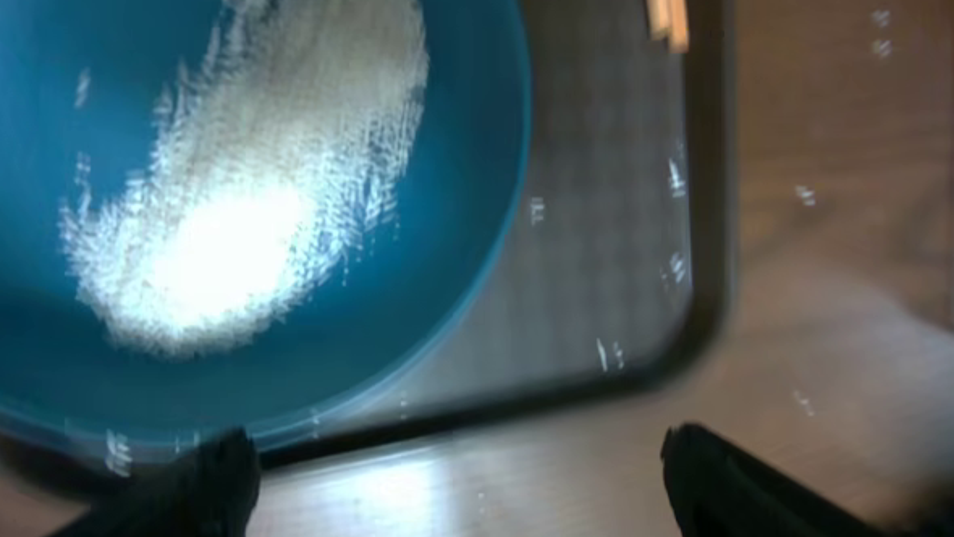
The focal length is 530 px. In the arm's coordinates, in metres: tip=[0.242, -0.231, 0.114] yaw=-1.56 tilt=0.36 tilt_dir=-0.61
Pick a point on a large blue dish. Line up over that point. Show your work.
Large blue dish: at (29, 29)
Where the gripper would land: (399, 327)
Error right in the picture ~ -0.116 m
Error up in the picture ~ 0.096 m
Picture right, in the arm's axes = (cos(yaw), sin(yaw)) = (cos(-1.56), sin(-1.56)) = (0.011, -1.000)
Picture up, in the arm's axes = (-sin(yaw), cos(yaw)) = (1.000, 0.011)
Move = error right * picture right + error up * picture up = -0.116 * (0.011, -1.000) + 0.096 * (1.000, 0.011) = (0.095, 0.117) m
Goal = tip + move = (0.242, -0.231) + (0.095, 0.117) = (0.337, -0.114) m
Distance to move = sqrt(0.095**2 + 0.117**2) = 0.151 m
Lined up before the move (within 0.02 m)? 0.151 >= 0.02, so no
